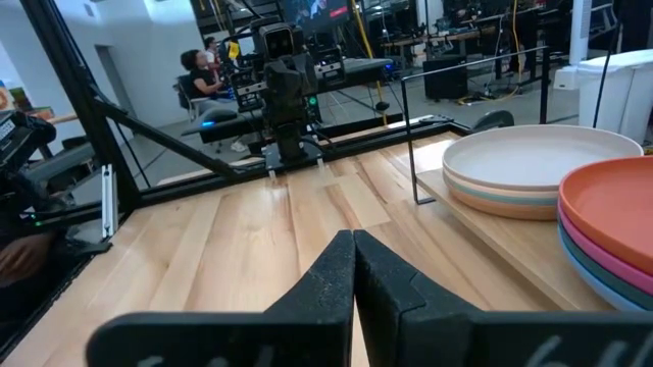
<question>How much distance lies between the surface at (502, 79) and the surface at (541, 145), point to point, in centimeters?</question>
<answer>464.0 cm</answer>
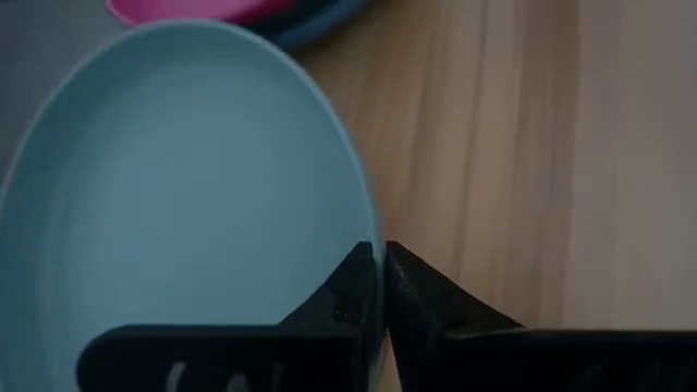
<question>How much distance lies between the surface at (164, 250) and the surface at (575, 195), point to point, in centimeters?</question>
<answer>19.3 cm</answer>
